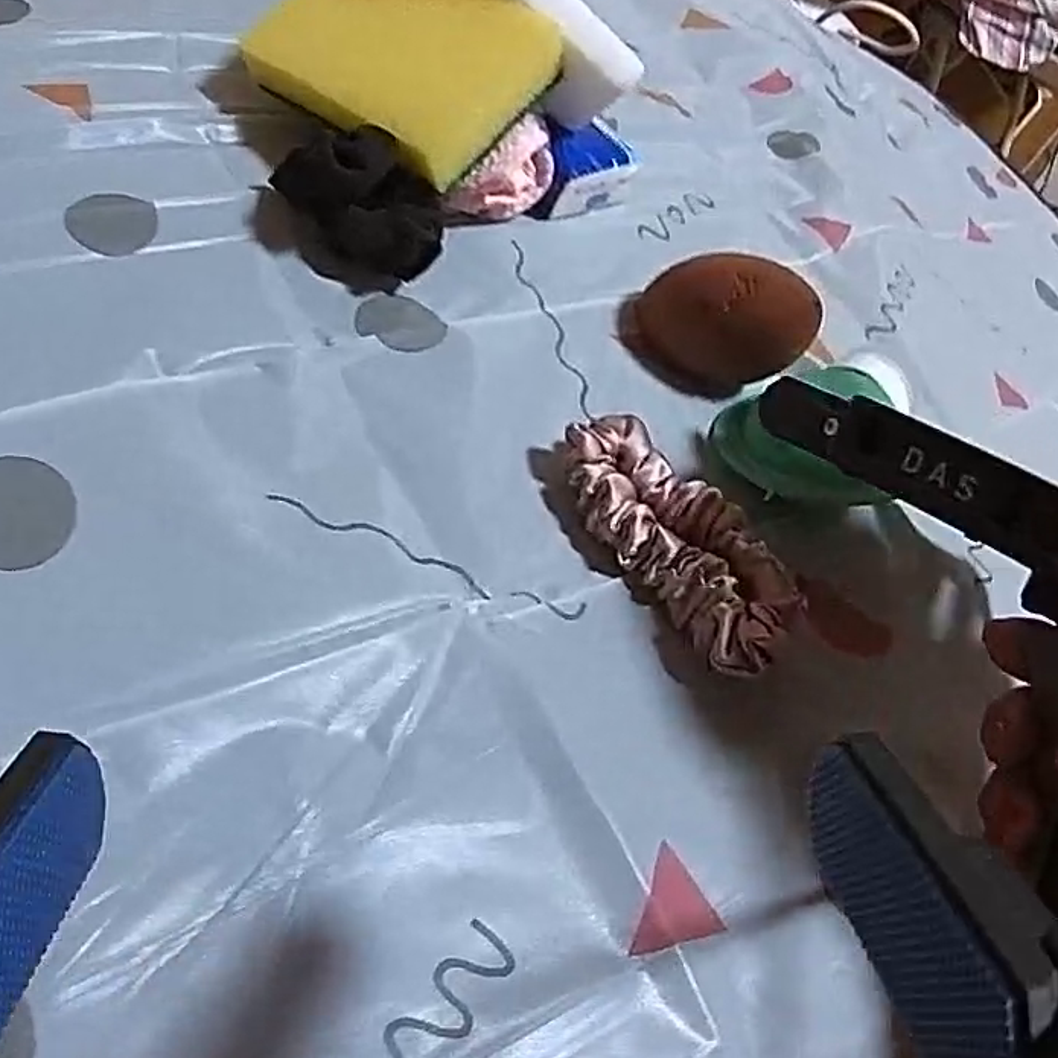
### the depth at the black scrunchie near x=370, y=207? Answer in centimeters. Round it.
29 cm

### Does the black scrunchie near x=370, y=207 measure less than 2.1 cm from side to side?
no

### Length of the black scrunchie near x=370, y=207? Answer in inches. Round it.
2 in

